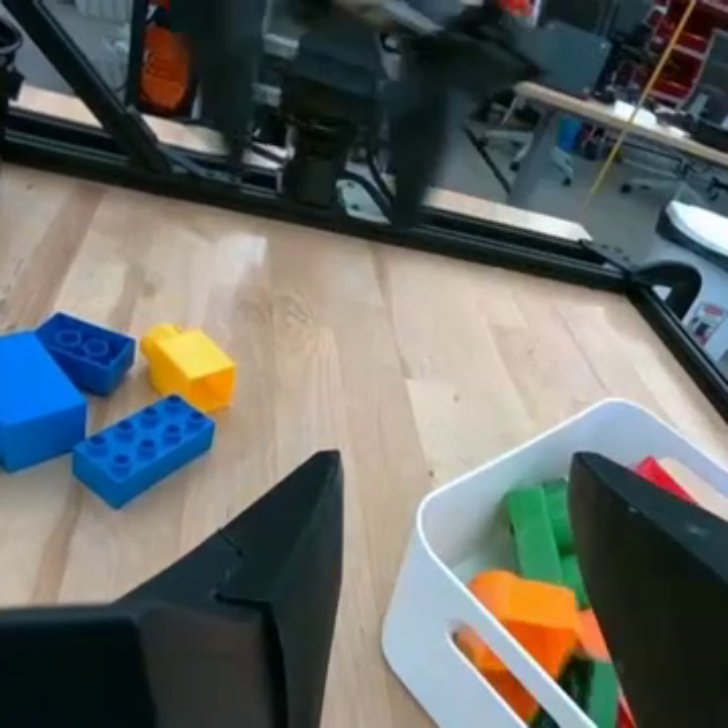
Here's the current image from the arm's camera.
If the camera stays put, does the green brick at (524, 502) need to go right or left to end up horizontally centred?
left
In the camera image, which side of the blue brick at (128, 456) is the gripper on: left or right?
right
Would 0.08 m of travel straight ahead put the fingertips short of the green brick at (524, 502)? Return a boolean.
true
To get the blue brick at (128, 456) over to the white tray at (462, 547), would it have to go right or left in the image?
right
Based on this camera view, which vertical direction (down or up) increases the gripper's clearance from the green brick at (524, 502)?
up
